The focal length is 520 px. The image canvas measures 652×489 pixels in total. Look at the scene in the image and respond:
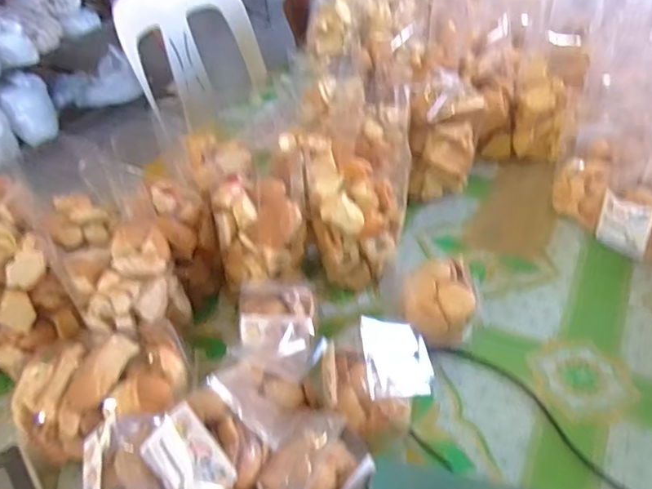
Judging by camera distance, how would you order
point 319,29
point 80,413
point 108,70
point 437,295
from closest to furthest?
point 80,413 → point 437,295 → point 319,29 → point 108,70

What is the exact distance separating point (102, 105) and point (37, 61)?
0.453m

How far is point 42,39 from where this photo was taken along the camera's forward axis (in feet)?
6.042

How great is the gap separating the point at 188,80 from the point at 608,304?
111.1 centimetres

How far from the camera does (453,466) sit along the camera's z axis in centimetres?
49.9

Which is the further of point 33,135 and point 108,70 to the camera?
point 108,70

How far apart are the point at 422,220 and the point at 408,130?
0.432 feet

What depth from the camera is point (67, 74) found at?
2029 millimetres

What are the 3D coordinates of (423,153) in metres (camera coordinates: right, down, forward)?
(0.139, -0.130, 0.750)

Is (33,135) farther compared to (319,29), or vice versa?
(33,135)

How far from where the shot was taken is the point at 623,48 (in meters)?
0.853

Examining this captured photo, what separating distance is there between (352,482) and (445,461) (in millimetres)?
123

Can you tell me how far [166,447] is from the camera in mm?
408

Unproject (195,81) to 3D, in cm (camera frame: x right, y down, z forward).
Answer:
(-34.2, -42.8, 135.9)

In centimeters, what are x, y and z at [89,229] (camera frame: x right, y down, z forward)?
(-26.7, -1.7, 58.3)

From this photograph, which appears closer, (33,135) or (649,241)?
(649,241)

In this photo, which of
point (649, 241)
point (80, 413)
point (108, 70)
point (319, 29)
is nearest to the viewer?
point (80, 413)

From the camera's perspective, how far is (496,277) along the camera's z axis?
2.228 feet

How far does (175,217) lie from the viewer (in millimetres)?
587

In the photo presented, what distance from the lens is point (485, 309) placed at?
0.637 m

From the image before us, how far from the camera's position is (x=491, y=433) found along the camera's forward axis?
52.2cm

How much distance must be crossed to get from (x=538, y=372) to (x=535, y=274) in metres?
0.154

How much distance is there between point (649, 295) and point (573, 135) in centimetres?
26.1
